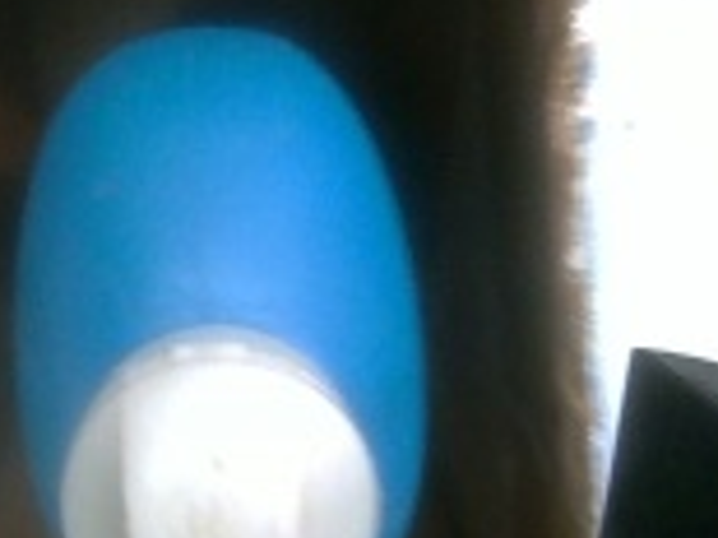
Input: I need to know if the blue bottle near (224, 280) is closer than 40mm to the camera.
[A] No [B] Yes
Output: [A]
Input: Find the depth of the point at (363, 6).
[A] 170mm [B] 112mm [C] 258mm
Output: [C]
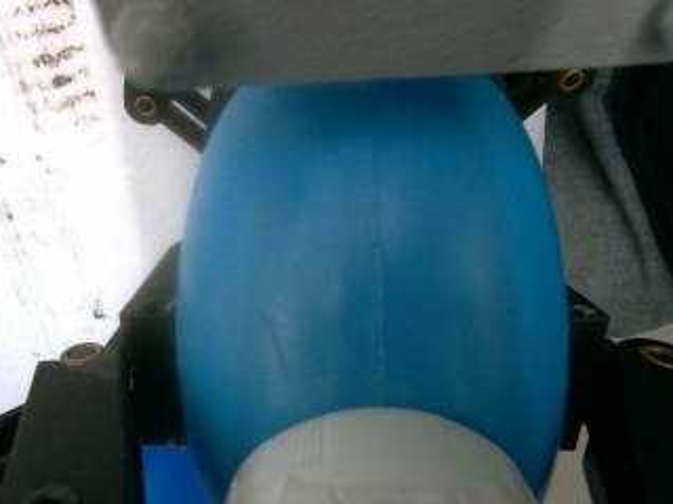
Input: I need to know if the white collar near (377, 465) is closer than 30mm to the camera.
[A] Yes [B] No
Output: [B]
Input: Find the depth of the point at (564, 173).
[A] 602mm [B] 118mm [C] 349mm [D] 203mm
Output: [C]
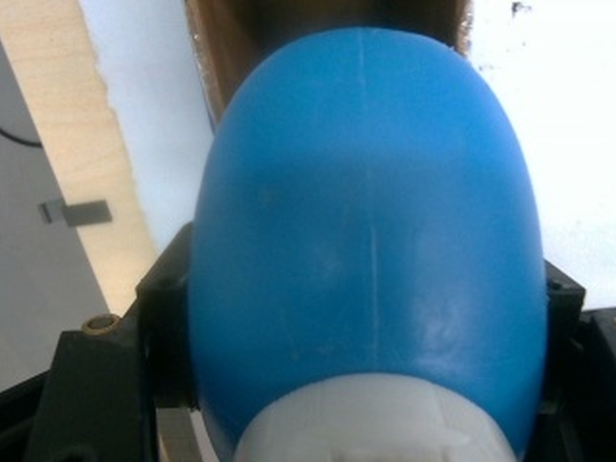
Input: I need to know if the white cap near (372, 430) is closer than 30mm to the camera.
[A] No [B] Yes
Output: [A]
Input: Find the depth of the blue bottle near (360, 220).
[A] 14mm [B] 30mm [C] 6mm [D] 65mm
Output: [D]
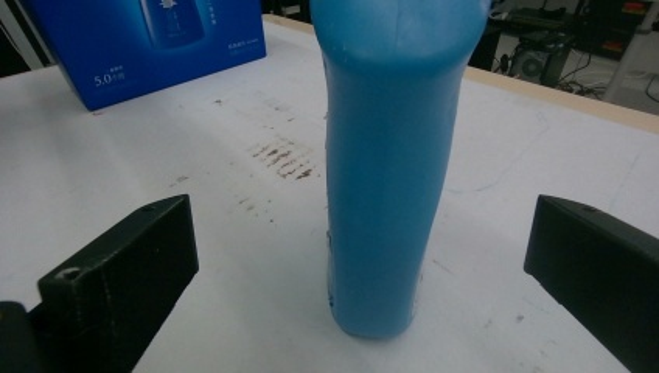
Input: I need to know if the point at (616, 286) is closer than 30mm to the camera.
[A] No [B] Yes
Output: [A]
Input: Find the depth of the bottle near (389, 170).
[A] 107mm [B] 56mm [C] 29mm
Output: [A]
